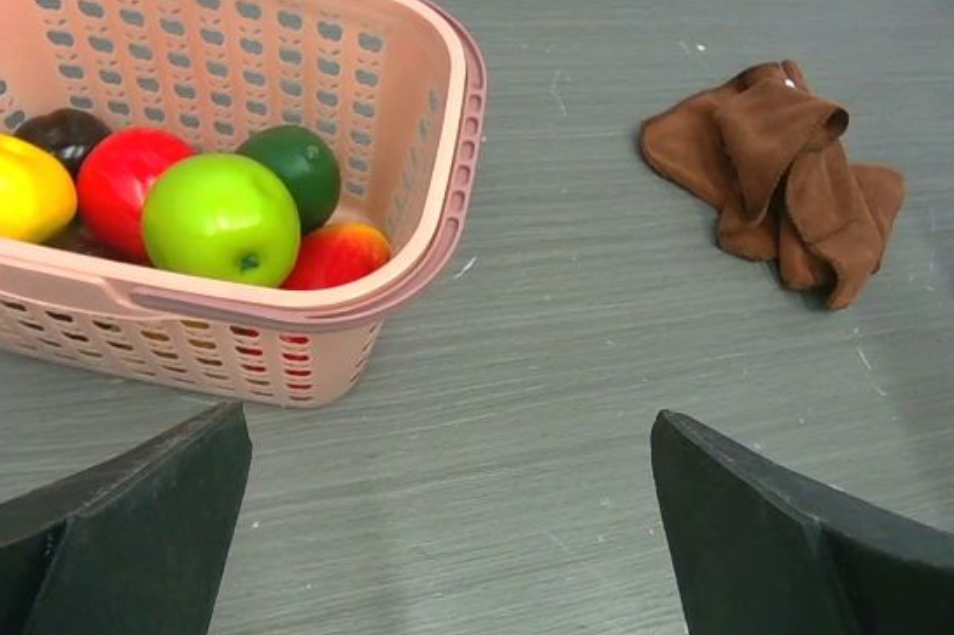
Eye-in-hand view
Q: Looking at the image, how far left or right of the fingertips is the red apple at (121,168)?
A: left by 18.5 centimetres
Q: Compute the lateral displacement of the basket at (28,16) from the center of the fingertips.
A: left by 24.0 centimetres
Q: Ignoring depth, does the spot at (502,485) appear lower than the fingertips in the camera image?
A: yes
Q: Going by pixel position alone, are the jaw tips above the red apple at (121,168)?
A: no
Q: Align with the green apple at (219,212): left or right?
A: left
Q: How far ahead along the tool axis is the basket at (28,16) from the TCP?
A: about 29.9 centimetres
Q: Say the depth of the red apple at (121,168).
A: about 37.6 centimetres
